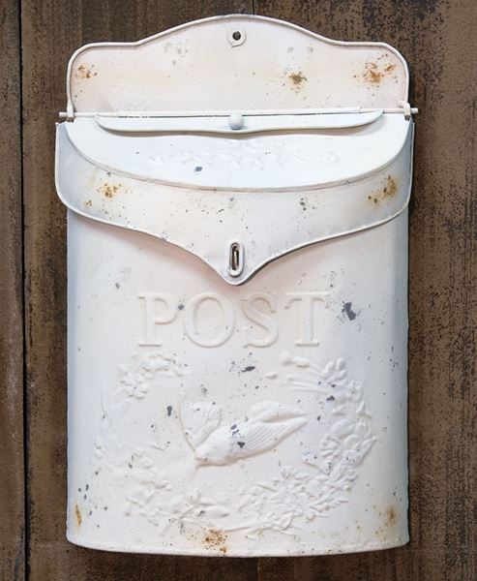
Before I do anything, I need to know how wide the white post box at (238, 290) is.
a: 0.24 m b: 0.44 m c: 0.07 m d: 0.13 m
a
Measure longest side of the mailbox lid flap at (233, 208).
a: 1.10 m b: 0.11 m c: 0.51 m d: 0.24 m
d
The white post box at (238, 290) length?
a: 0.19 m b: 0.38 m
b
